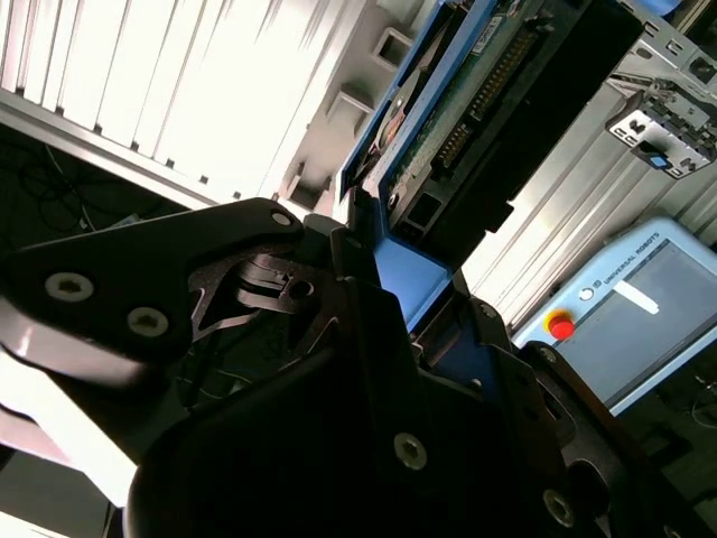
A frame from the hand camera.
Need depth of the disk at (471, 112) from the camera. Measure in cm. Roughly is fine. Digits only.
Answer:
12
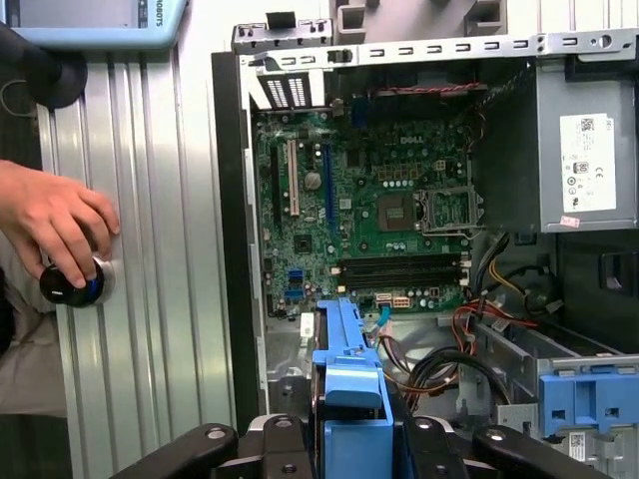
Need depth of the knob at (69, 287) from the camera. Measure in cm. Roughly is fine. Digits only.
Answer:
44
